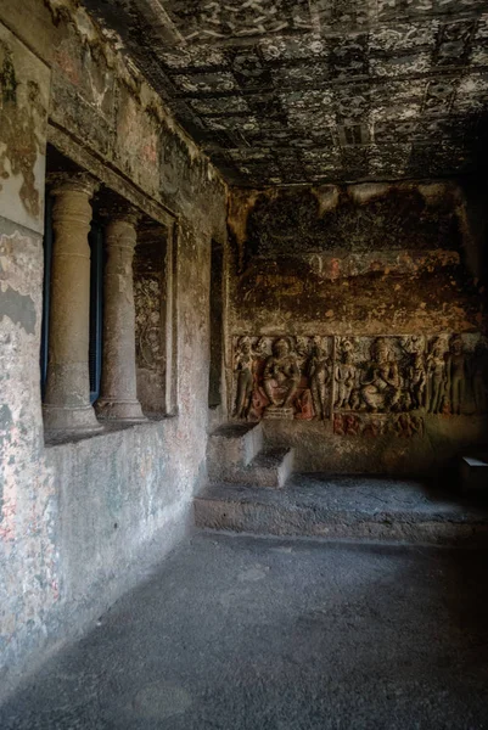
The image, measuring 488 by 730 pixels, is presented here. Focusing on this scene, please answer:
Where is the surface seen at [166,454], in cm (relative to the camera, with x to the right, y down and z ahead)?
(-64, 73, 452)

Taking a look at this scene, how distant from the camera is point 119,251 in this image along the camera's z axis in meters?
4.32

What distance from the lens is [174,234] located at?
15.8ft

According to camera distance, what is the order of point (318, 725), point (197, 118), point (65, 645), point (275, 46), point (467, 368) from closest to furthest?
point (318, 725) < point (65, 645) < point (275, 46) < point (197, 118) < point (467, 368)

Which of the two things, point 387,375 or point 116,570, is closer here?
point 116,570

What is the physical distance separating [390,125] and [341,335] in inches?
93.2

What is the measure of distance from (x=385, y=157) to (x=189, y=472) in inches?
142

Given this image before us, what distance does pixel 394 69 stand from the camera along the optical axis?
384cm

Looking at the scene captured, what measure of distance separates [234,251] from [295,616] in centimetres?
436

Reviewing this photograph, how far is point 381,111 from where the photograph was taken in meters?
4.46

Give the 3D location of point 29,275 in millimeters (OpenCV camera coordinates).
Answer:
(-1038, -434, 2680)

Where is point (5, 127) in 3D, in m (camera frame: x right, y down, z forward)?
(-1.08, -1.07, 2.49)

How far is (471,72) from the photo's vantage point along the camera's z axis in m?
3.86

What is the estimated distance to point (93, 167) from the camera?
3.43 meters

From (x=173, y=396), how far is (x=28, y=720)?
2794mm

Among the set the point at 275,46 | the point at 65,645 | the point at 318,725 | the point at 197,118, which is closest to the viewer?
the point at 318,725

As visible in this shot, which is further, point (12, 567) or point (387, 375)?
point (387, 375)

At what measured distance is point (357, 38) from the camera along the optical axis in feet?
11.3

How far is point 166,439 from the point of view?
14.9 feet

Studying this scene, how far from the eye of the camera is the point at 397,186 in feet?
20.4

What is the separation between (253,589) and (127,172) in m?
2.98

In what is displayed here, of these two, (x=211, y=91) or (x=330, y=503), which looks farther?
(x=330, y=503)

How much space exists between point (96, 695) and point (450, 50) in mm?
4231
